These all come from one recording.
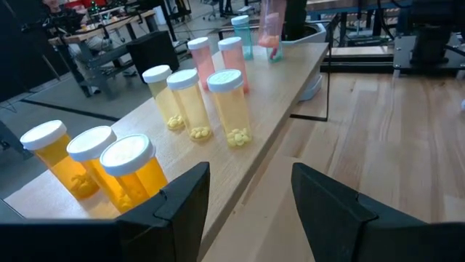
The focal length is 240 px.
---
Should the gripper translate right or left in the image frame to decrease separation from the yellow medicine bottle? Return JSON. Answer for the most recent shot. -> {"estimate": "left"}
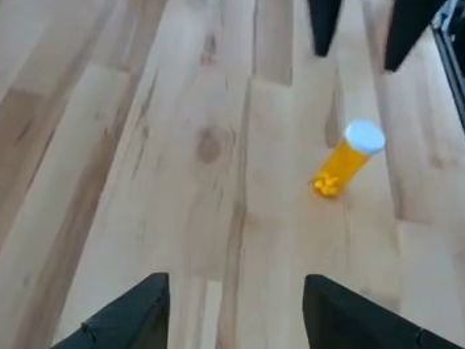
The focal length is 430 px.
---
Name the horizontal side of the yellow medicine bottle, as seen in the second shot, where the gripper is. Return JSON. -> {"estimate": "left"}
